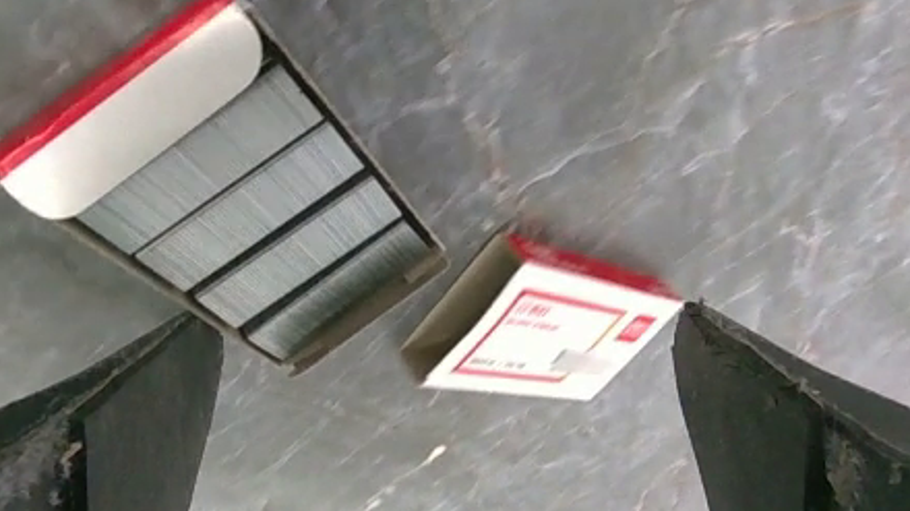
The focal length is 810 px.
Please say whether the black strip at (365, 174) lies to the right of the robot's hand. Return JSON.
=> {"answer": false}
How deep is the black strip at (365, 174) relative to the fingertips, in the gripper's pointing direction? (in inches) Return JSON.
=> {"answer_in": 0.4}
